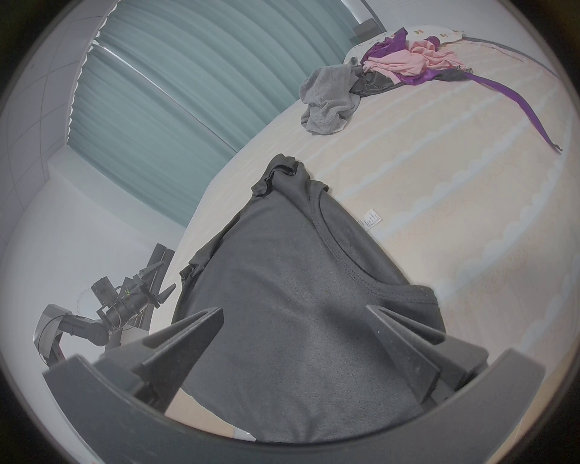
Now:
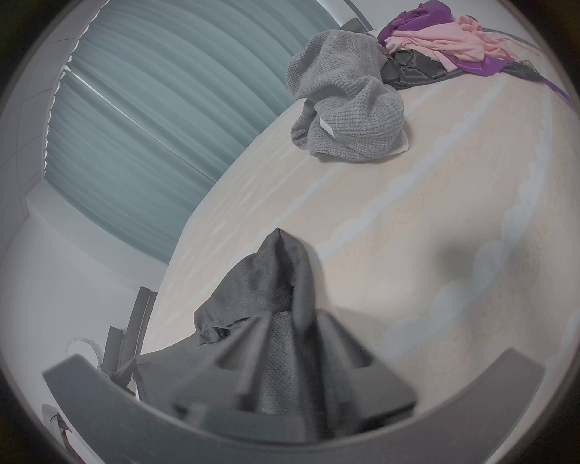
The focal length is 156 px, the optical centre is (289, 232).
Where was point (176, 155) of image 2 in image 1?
[203, 126]
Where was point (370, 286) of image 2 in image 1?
[314, 166]
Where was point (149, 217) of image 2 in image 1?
[171, 180]
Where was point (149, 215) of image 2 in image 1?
[172, 178]
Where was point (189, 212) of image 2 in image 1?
[210, 177]
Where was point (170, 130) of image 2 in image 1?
[199, 104]
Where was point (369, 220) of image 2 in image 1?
[320, 152]
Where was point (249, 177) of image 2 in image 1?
[272, 144]
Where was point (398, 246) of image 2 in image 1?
[325, 156]
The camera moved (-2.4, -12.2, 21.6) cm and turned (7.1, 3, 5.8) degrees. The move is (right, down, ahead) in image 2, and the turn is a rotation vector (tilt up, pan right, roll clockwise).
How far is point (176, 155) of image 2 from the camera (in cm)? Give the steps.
Match in image 1: (203, 126)
Lens distortion: too large to triangulate
Depth ~ 109.5 cm
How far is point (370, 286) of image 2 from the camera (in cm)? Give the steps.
Match in image 1: (314, 166)
Lens distortion: too large to triangulate
Depth ~ 8.1 cm
